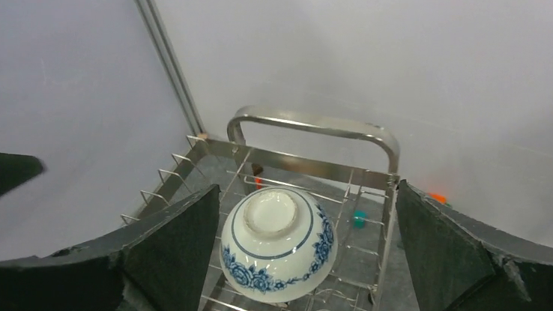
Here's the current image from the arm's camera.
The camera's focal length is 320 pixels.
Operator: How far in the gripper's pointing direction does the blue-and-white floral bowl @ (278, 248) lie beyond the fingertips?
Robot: 1.2 inches
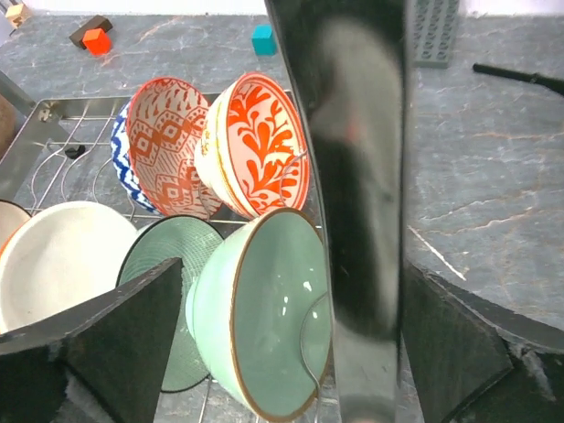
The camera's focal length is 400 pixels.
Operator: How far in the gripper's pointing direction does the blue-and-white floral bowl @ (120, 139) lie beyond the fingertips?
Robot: 5.4 inches
